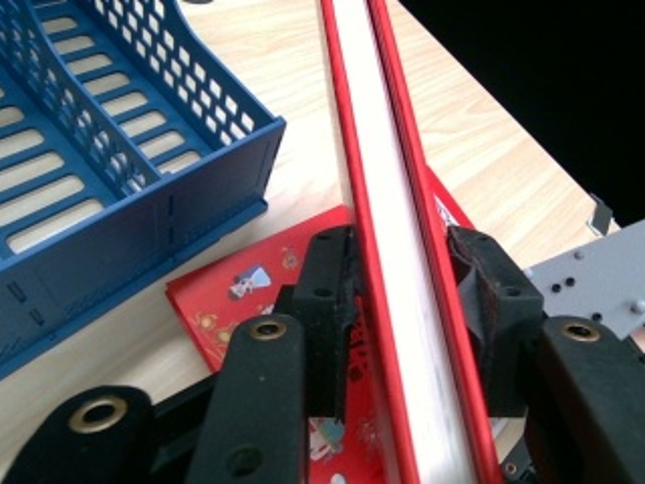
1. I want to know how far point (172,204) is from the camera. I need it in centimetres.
That's 25.6 cm.
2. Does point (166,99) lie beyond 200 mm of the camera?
Yes
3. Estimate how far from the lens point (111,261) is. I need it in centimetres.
25.6 cm from the camera.
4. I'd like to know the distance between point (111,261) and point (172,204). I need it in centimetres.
approx 4.6 cm
